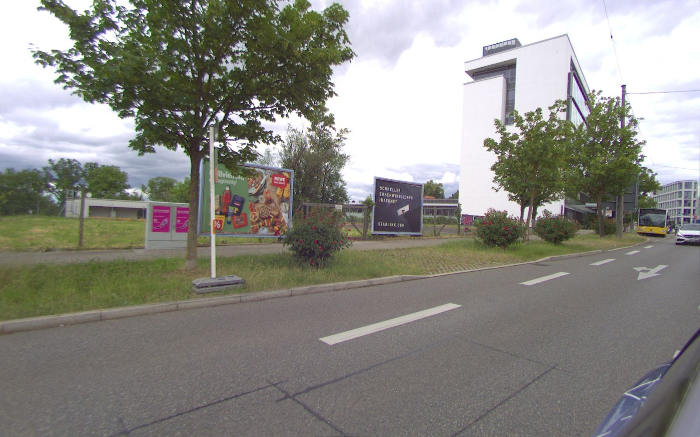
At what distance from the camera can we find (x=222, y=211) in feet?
45.2

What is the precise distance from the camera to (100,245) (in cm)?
1143

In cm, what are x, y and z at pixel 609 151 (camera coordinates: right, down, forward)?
(1749, -403, 2398)

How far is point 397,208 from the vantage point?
63.2 ft

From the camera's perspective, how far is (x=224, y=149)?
27.2 ft

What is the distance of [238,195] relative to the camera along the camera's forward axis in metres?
14.2

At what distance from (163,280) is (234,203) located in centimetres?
726

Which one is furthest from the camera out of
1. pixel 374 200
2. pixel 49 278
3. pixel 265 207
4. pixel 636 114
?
pixel 636 114

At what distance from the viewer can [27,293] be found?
5835mm

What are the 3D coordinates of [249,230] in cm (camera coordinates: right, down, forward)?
(-381, 62, 1446)

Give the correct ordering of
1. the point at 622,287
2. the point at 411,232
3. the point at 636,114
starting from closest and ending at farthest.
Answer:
the point at 622,287 < the point at 411,232 < the point at 636,114

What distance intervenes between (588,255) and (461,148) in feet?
136

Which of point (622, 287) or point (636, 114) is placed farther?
point (636, 114)

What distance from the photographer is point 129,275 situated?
7.30 metres

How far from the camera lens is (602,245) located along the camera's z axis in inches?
770

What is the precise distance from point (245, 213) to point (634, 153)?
23.7m

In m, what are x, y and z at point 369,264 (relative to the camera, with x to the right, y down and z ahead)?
(0.60, 1.19, 8.94)

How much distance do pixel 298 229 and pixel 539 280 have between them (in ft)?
20.0

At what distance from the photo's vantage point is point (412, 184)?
1999 cm

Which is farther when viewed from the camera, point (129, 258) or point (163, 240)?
point (163, 240)

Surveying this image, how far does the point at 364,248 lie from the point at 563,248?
367 inches

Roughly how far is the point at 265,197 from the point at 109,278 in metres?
8.14

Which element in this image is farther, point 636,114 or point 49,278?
point 636,114
